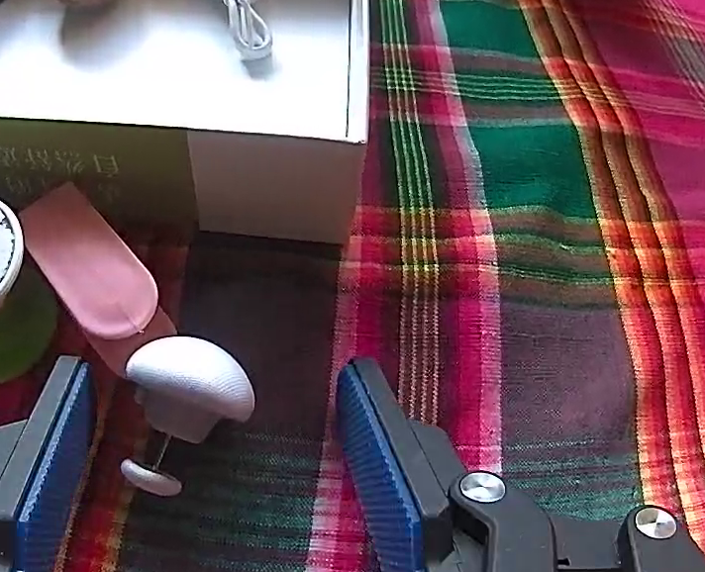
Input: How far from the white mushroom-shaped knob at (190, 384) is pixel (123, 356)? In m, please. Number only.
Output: 0.016
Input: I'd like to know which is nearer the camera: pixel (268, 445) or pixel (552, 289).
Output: pixel (268, 445)
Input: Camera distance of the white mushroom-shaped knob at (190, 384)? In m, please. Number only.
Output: 0.107
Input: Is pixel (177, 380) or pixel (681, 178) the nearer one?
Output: pixel (177, 380)
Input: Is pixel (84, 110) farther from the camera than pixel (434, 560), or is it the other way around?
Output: pixel (84, 110)
